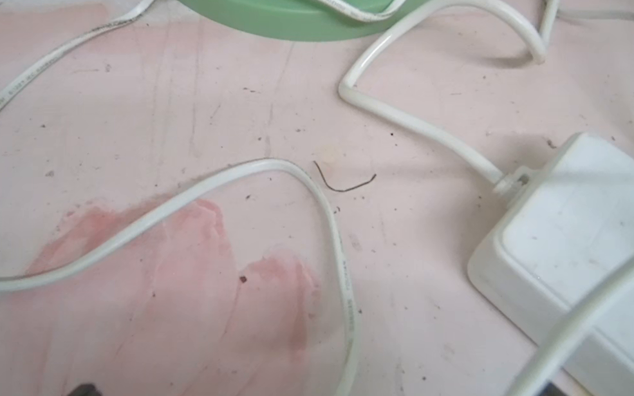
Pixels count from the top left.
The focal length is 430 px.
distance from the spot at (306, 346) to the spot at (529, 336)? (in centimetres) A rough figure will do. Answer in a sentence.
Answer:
The spot at (306, 346) and the spot at (529, 336) sit about 8 cm from each other.
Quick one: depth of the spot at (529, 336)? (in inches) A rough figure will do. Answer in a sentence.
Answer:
The camera is separated from the spot at (529, 336) by 6 in.
